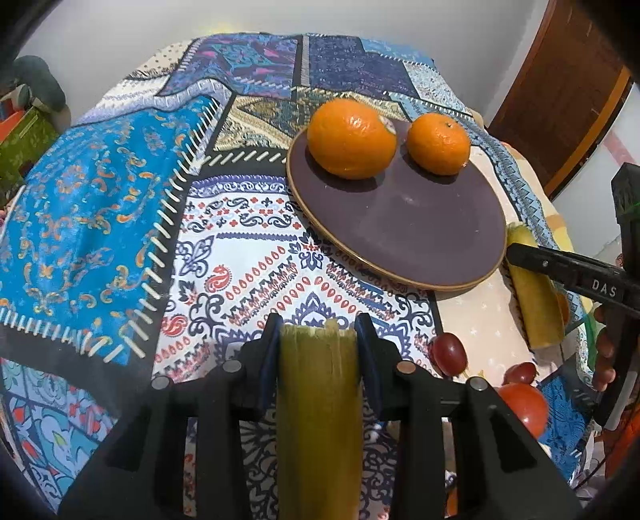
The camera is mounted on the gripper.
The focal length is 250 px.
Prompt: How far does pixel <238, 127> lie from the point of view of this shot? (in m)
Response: around 0.206 meters

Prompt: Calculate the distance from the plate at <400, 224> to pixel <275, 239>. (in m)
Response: around 0.088 meters

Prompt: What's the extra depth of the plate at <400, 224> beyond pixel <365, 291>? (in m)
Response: around 0.027 meters

